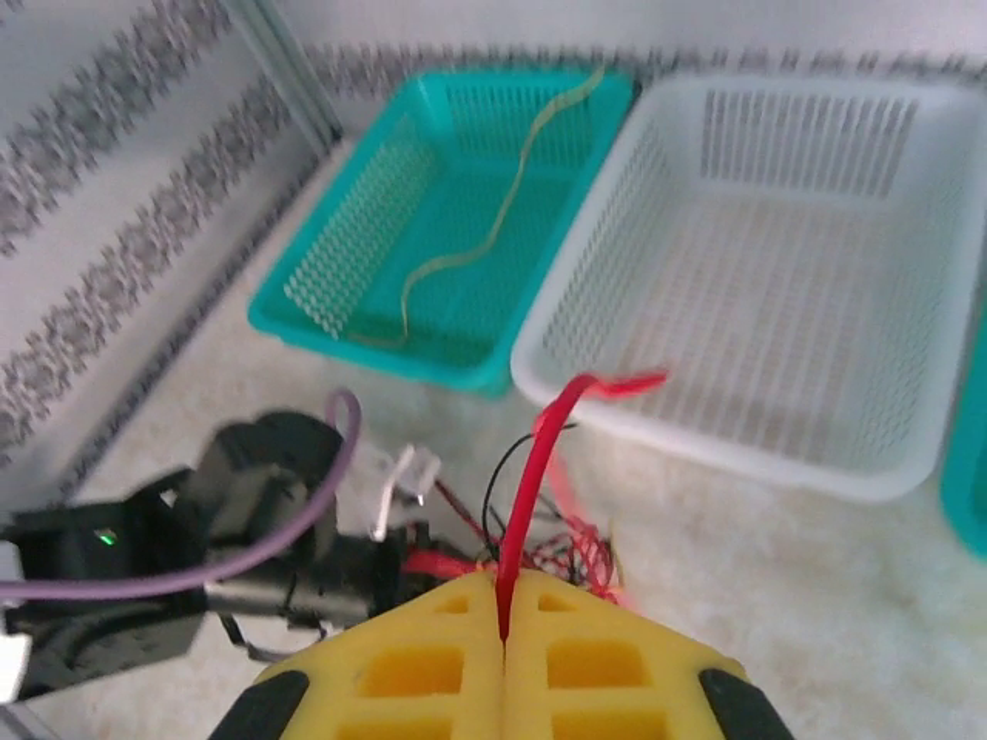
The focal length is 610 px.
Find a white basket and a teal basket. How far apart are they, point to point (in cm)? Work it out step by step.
White basket: at (773, 245), depth ≈ 54.0 cm
Teal basket: at (420, 191), depth ≈ 69.1 cm
Gap across the image ≈ 34.7 cm
Depth gap = 69.1 - 54.0 = 15.1 cm
Straight-line distance = √(gap across the image² + depth gap²) = √(34.7² + 15.1²) = 37.8 cm
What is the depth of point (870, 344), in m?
0.463
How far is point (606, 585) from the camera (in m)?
0.441
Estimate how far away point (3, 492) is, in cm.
64.0
